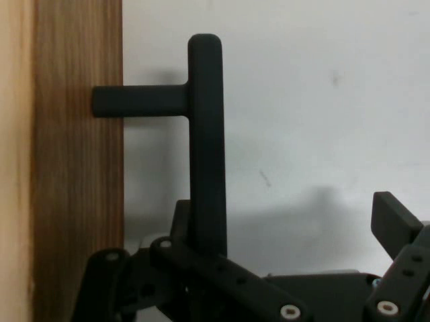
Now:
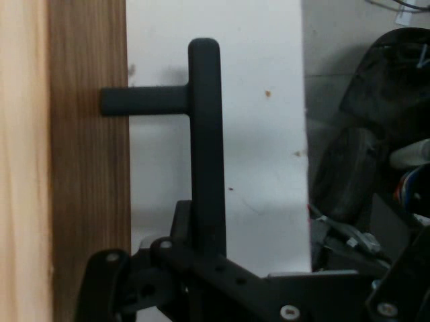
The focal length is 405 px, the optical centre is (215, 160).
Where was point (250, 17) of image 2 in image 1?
out of view
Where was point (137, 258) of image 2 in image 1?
on the gripper
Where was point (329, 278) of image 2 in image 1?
on the gripper
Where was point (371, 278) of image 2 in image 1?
on the gripper
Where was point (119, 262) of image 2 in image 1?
on the gripper
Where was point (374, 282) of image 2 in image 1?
on the gripper
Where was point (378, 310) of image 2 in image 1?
on the gripper
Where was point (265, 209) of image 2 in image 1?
out of view
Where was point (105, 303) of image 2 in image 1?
on the gripper
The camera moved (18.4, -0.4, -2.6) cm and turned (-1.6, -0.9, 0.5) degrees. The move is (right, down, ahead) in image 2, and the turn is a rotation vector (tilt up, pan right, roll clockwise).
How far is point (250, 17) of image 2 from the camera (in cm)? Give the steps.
In image 1: out of view, so can't triangulate
Depth ≈ 24.6 cm
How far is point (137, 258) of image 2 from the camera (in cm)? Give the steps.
In image 1: it moves with the camera, so can't triangulate
Depth ≈ 13.9 cm
